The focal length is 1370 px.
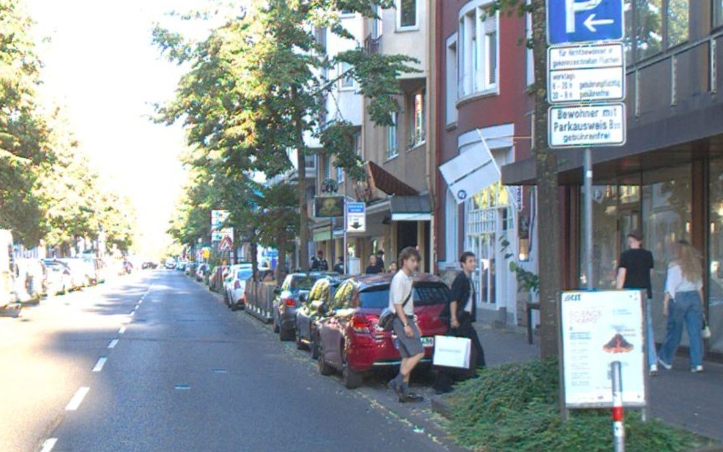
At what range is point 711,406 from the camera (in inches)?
572

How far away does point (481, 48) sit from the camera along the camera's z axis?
3182 cm

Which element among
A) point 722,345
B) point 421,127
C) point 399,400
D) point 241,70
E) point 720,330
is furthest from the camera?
point 421,127

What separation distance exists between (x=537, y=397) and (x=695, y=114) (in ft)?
18.9

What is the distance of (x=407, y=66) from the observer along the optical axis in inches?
1585

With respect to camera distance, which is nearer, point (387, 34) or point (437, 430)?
point (437, 430)

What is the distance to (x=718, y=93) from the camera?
55.4ft

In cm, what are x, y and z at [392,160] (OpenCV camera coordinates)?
(100, -209, 4674)

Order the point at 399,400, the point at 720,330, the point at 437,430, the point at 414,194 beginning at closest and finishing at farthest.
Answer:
the point at 437,430 < the point at 399,400 < the point at 720,330 < the point at 414,194

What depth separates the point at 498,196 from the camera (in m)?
32.1

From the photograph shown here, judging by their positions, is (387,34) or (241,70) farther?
(387,34)

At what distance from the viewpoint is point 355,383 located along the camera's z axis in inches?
748

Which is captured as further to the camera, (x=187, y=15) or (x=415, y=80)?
(x=415, y=80)

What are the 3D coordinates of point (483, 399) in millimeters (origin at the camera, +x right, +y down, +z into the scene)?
(1148, 1571, 13188)

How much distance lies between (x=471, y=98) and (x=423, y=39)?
825 cm

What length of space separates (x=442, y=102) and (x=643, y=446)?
27967 millimetres

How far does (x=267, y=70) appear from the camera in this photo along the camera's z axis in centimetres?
3534

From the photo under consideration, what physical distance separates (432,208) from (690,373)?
21.1 metres

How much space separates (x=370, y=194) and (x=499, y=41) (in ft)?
40.5

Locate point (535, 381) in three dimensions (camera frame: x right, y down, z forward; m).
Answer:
(1.60, 1.39, 13.04)

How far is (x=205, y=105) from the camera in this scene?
114 feet

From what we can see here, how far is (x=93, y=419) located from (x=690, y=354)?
861 centimetres

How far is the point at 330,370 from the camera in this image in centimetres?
2157
